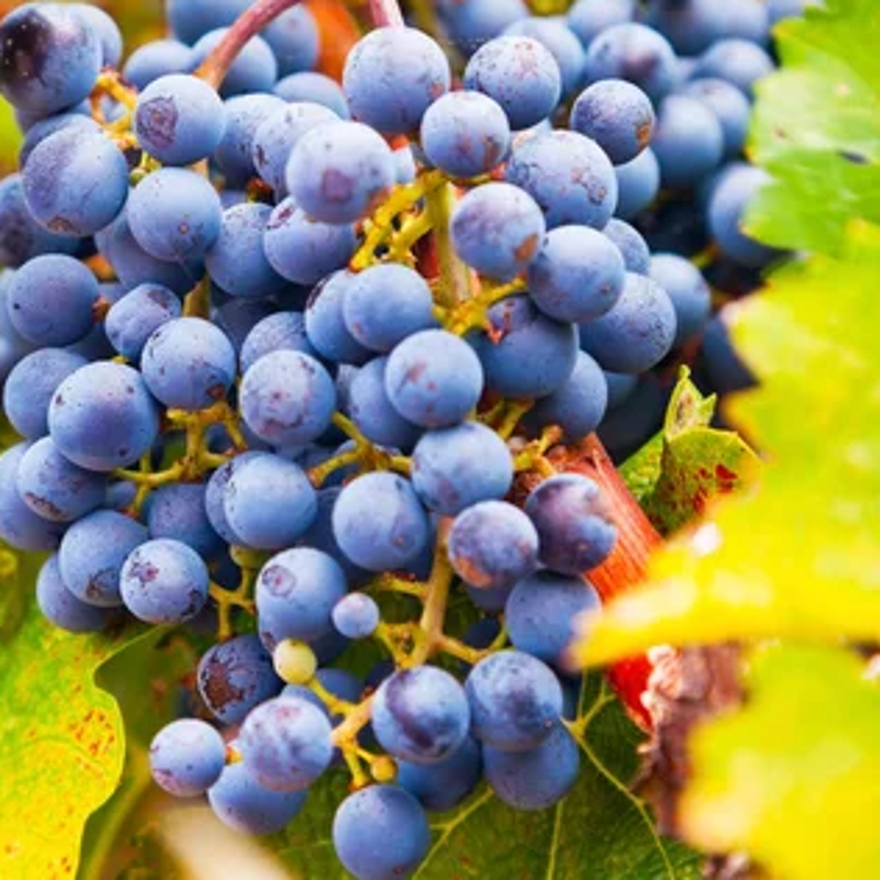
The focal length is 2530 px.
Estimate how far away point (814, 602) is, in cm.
28.5
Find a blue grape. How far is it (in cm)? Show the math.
Pixel: (341, 171)
Endpoints: (288, 190), (388, 154)
Size in pixels = √((388 − 288)² + (190 − 154)²) = 106 px
Physical size ≈ 1.4 cm
Distance = focal length × physical size / size in pixels = 2530 × 1.4 / 106 = 33.4 cm
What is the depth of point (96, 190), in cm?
35.4
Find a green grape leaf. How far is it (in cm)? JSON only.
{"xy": [845, 112], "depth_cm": 39.3}
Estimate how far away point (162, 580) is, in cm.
34.2
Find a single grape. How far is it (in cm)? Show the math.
Pixel: (394, 79)
Endpoints: (366, 123), (424, 34)
Size in pixels = √((424 − 366)² + (123 − 34)²) = 106 px
Physical size ≈ 1.4 cm
Distance = focal length × physical size / size in pixels = 2530 × 1.4 / 106 = 33.4 cm
